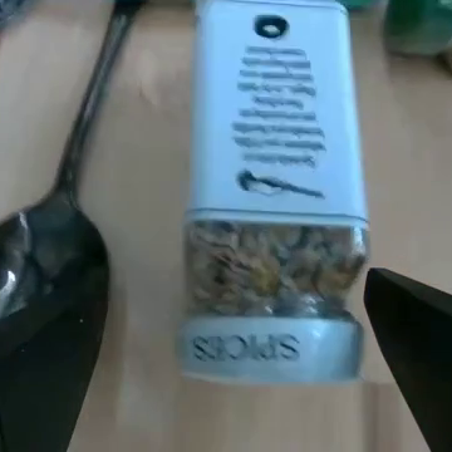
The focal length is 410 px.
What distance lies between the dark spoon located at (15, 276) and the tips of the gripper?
2.3 inches
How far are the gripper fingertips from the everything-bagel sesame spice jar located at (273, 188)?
1.2 inches
